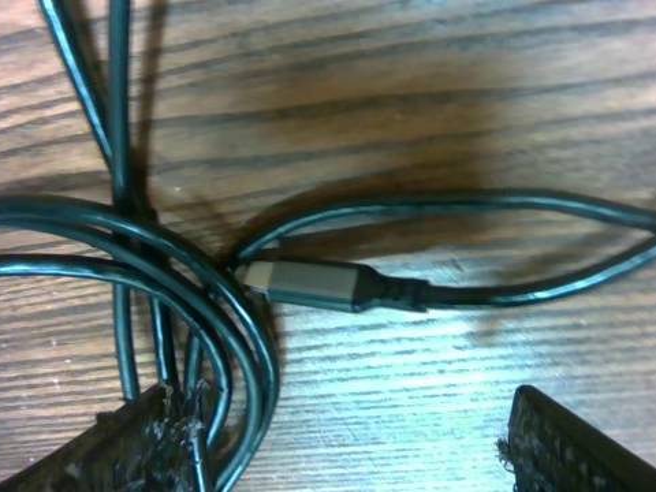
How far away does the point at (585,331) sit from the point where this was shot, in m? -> 0.106 m.
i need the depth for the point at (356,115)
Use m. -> 0.094 m.
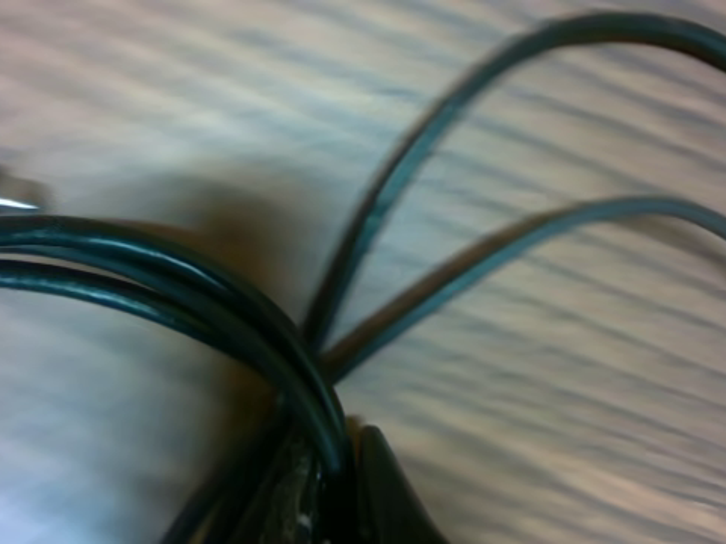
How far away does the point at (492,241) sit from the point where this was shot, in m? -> 0.106 m.
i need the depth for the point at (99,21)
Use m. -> 0.089 m.
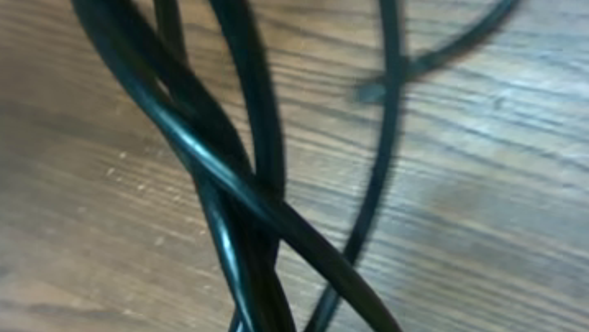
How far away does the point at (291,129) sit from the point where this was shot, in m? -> 0.245 m.
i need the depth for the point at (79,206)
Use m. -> 0.284 m.
